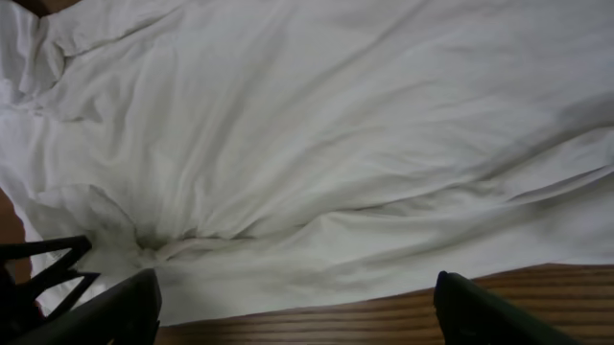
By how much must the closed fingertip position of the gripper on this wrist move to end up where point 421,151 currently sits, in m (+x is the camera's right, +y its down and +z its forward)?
(0.078, -0.048, 0.111)

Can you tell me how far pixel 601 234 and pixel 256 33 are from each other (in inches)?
10.11

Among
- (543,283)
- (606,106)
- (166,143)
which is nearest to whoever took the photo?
(606,106)

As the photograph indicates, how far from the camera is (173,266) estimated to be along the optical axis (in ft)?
1.030

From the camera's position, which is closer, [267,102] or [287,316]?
[267,102]

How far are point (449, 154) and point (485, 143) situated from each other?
0.85 inches

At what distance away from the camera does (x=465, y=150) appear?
196 millimetres

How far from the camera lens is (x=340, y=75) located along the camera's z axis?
21.7cm

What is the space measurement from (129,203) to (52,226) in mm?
150

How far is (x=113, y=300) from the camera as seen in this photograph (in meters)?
0.071

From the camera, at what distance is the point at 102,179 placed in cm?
33.2

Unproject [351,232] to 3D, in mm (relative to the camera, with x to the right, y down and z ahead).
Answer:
(36, 46, 235)

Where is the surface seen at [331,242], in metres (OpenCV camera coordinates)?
(0.021, 0.056, 0.243)

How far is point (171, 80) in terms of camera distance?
27.3 cm

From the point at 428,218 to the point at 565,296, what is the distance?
3.64 inches

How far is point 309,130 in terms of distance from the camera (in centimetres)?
23.3

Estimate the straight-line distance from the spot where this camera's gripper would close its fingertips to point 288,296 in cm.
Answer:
18.9

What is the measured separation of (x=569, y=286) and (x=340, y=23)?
221mm

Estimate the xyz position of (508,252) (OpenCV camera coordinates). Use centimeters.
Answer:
(13.1, 5.2, 19.7)

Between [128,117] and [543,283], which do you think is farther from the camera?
[128,117]

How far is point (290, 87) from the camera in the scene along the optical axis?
0.232 m

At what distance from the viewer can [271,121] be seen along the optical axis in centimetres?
24.3

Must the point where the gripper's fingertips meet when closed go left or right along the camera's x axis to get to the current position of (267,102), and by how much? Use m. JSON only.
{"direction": "left", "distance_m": 0.028}

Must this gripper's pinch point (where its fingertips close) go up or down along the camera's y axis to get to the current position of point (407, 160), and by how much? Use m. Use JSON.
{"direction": "up", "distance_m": 0.042}

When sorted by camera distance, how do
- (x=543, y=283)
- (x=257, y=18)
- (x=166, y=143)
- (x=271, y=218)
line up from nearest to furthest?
(x=543, y=283), (x=257, y=18), (x=271, y=218), (x=166, y=143)

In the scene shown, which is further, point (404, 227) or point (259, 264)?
point (259, 264)

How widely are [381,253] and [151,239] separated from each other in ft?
0.766
